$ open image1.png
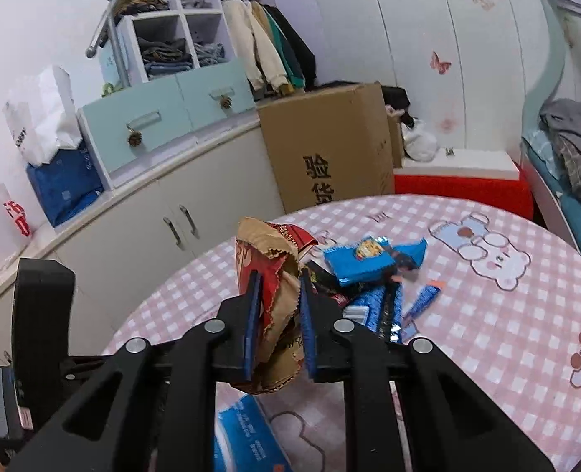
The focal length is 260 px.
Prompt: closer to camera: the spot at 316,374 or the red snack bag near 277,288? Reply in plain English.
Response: Between the spot at 316,374 and the red snack bag near 277,288, the lens is nearest to the spot at 316,374.

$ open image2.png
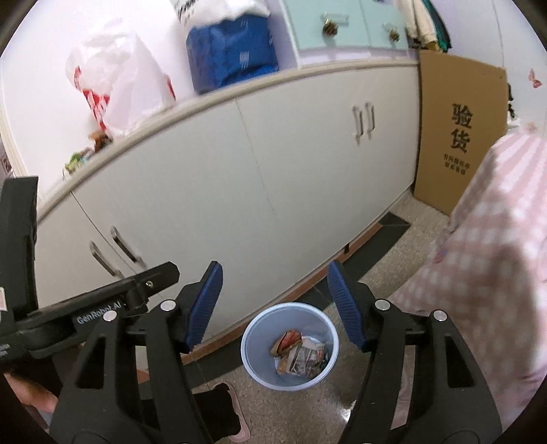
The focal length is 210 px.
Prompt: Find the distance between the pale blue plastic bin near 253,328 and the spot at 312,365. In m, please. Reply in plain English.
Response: The distance from the pale blue plastic bin near 253,328 to the spot at 312,365 is 0.261 m.

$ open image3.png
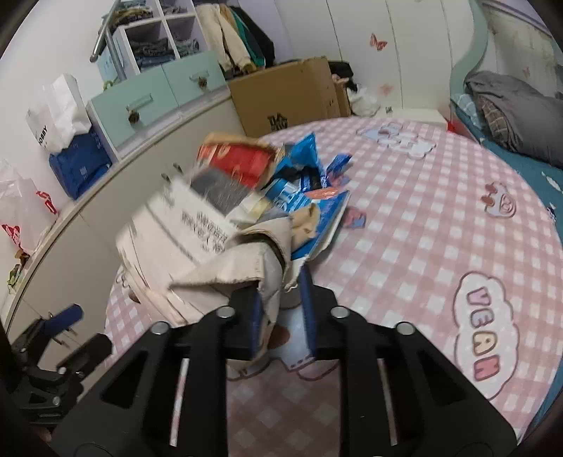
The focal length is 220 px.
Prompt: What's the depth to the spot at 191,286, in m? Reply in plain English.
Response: In this image, the depth of the spot at 191,286 is roughly 0.121 m.

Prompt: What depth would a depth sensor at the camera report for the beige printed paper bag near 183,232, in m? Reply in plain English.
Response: In this image, the depth of the beige printed paper bag near 183,232 is roughly 0.137 m.

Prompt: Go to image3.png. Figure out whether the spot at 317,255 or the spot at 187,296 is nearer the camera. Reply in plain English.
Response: Weighing the spot at 187,296 against the spot at 317,255 for camera distance, the nearer is the spot at 187,296.

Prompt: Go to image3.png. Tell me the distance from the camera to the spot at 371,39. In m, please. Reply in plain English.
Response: The distance from the camera to the spot at 371,39 is 0.985 m.

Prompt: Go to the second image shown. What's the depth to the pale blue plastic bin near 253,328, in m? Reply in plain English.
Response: The z-distance from the camera to the pale blue plastic bin near 253,328 is 0.505 m.

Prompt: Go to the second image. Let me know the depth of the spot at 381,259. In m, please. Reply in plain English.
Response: The camera is separated from the spot at 381,259 by 0.833 m.

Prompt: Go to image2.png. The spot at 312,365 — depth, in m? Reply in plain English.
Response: The spot at 312,365 sits 0.541 m from the camera.

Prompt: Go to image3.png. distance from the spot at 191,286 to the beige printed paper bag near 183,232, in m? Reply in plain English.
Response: Straight-line distance, the spot at 191,286 to the beige printed paper bag near 183,232: 0.038 m.

